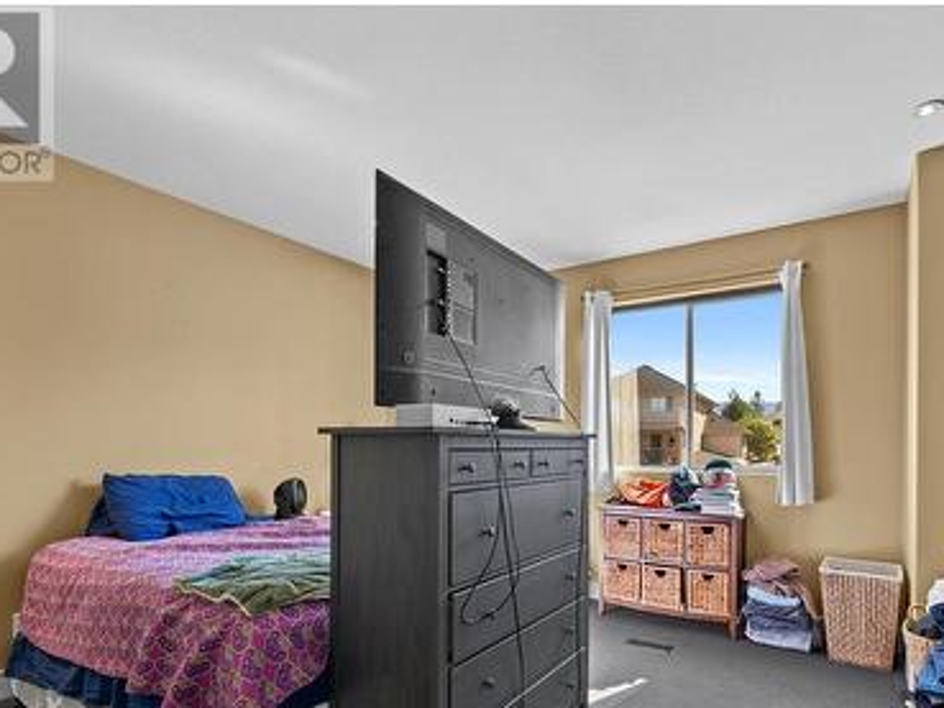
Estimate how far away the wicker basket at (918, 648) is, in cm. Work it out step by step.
Edge pixels: (911, 604), (916, 687)
Physical size ~ 36.7 cm
Size in pixels = sqrt((916 - 911)**2 + (687 - 604)**2) = 83 px
Focal length ~ 560 px
Distance from the camera = focal length * physical size / size in pixels = 560 * 36.7 / 83 = 247.6 cm
